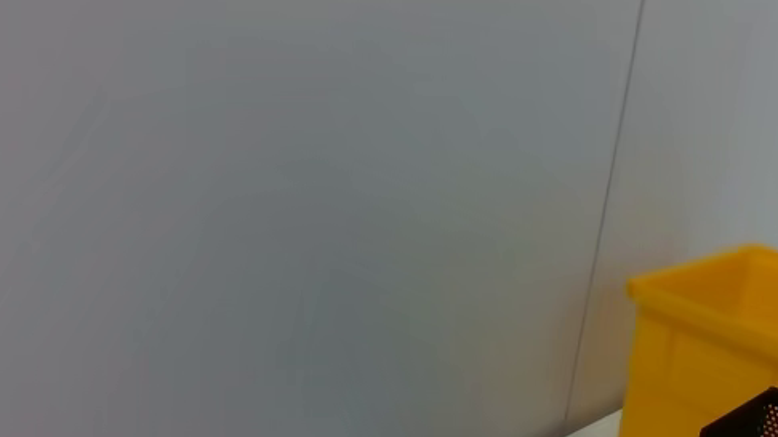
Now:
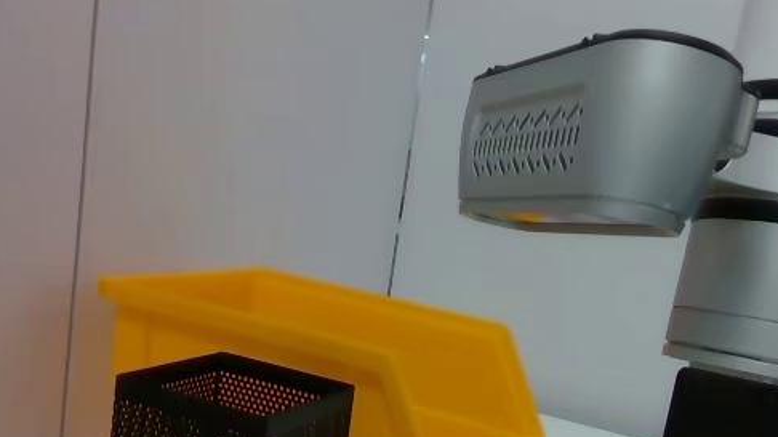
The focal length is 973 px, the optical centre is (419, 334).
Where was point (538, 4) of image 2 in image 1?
out of view
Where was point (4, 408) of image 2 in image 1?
[532, 387]
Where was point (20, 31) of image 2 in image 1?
[579, 55]
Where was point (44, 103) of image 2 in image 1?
[589, 116]
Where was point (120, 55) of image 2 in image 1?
[652, 52]
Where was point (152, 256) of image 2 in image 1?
[652, 235]
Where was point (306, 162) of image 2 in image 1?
out of view
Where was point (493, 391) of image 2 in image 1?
out of view
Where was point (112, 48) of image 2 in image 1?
[646, 48]
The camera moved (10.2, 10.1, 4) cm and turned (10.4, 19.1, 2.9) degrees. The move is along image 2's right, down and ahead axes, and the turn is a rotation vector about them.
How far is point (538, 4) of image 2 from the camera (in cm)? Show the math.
In image 1: out of view, so can't triangulate
Depth by eye ≈ 85.8 cm
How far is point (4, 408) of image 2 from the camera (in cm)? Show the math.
In image 1: (532, 387)
Lens distortion: small
Without the rotation = (532, 387) rotated by (-10.4, -19.1, -2.9) degrees = (209, 574)
Shift in x = 209 − 4 = 205 px
Pixels from centre = 209 − 419 = -210 px
Depth = (focal length × move right − pixels from centre × move ahead) ÷ shift = (973 × 10.2 − (-210) × 4) ÷ 205 = (9924.6 − (-840)) ÷ 205 = 10764.6 ÷ 205 = 52.5 cm
